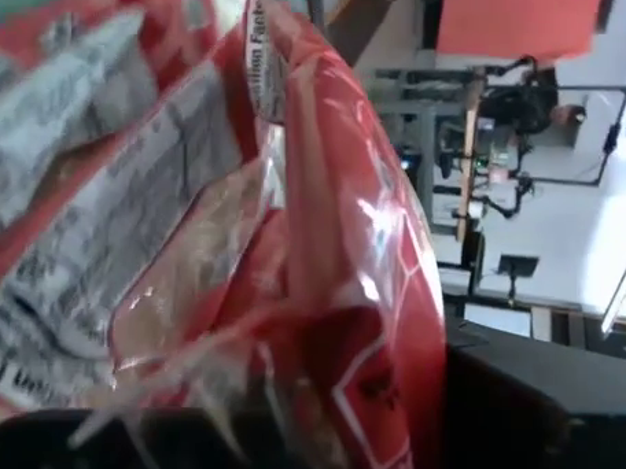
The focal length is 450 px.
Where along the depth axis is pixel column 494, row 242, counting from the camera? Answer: 11.9 feet
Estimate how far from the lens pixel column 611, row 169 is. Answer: 10.8 feet
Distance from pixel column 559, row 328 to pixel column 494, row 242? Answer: 3.1 feet
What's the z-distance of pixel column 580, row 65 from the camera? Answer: 10.1 feet
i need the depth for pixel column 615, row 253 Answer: 11.4 feet
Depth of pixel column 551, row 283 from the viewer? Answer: 12.0 feet
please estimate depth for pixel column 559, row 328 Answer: 12.2 feet
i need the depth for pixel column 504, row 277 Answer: 11.9 feet
